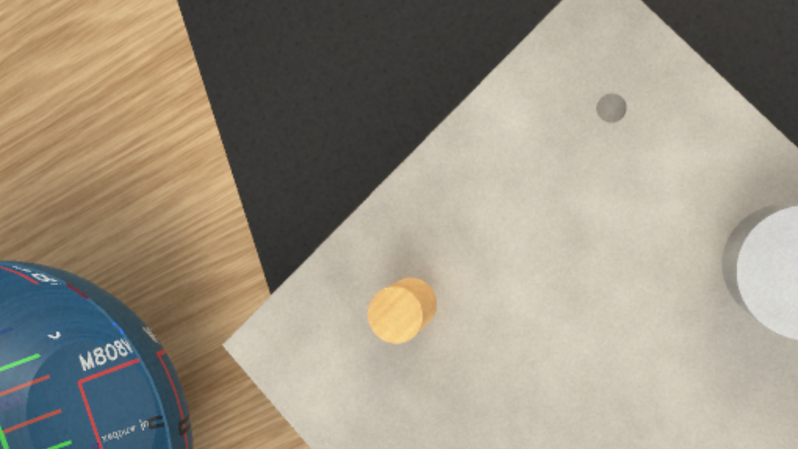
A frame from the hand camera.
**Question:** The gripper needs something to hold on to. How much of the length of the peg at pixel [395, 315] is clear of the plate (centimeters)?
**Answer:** Approximately 2.3 centimeters

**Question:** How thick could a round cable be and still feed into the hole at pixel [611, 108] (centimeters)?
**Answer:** Approximately 1.1 centimeters

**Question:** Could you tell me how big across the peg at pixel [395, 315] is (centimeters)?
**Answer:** Approximately 2.0 centimeters

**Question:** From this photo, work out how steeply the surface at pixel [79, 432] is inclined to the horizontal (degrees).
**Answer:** Approximately 0 deg

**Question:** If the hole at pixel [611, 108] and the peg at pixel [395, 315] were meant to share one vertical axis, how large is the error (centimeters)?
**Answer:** Approximately 10.5 centimeters

